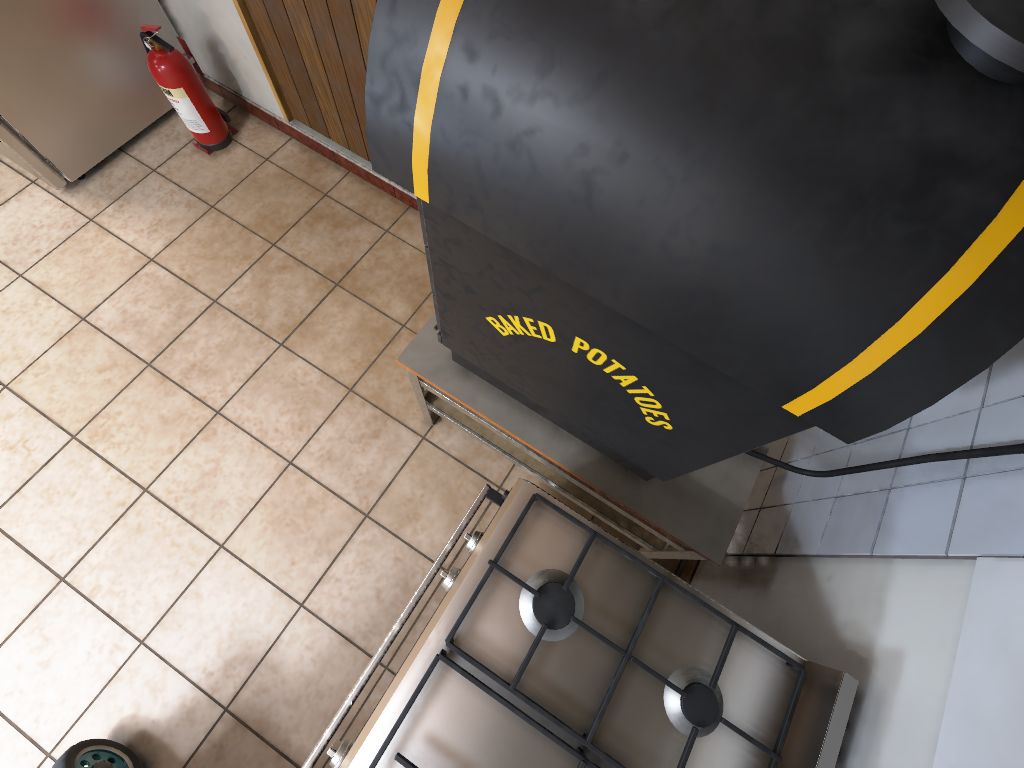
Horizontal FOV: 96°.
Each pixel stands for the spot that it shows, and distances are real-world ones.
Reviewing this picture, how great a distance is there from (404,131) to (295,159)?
193.2 cm

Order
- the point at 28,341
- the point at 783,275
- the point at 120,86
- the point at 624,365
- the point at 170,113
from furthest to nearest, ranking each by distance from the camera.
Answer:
the point at 170,113 > the point at 120,86 > the point at 28,341 > the point at 624,365 > the point at 783,275

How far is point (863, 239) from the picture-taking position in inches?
15.21

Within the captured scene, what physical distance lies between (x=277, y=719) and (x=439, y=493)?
0.79m

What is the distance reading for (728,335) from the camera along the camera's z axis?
0.48 m

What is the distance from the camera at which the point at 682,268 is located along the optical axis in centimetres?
45.7

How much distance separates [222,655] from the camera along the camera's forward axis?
139.9 centimetres

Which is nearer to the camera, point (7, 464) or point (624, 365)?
point (624, 365)

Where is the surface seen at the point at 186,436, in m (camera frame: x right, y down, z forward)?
(-1.152, 0.186, 1.616)

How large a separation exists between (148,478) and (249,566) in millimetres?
476

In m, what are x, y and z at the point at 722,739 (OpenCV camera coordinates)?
(0.336, 0.567, 0.728)

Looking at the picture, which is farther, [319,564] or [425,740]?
[319,564]

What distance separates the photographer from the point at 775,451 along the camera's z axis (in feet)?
4.81

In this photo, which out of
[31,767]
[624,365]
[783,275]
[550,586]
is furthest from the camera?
[31,767]

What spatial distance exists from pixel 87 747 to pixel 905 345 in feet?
6.48

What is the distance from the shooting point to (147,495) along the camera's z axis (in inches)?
60.61

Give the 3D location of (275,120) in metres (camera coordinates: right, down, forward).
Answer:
(-1.074, -1.196, 2.073)

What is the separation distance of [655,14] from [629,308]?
0.878 ft

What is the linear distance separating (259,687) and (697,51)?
1.81 meters

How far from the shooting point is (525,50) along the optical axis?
424mm

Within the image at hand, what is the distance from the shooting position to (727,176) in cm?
40.4

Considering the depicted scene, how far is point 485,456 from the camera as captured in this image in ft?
5.49

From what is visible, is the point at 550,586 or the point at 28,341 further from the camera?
the point at 28,341
